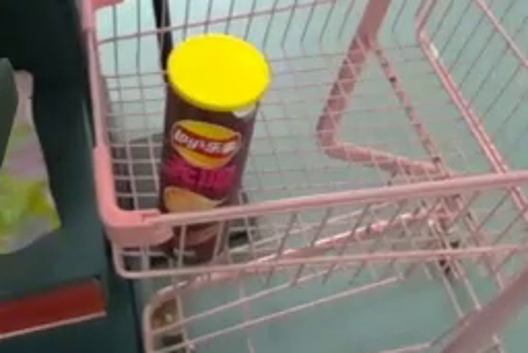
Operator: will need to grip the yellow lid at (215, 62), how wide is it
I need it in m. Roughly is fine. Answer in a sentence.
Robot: From the image, the width of the yellow lid at (215, 62) is estimated at 0.07 metres.
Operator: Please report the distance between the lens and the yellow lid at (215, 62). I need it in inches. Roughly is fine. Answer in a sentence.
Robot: The estimated depth of the yellow lid at (215, 62) from the camera is 18 inches.
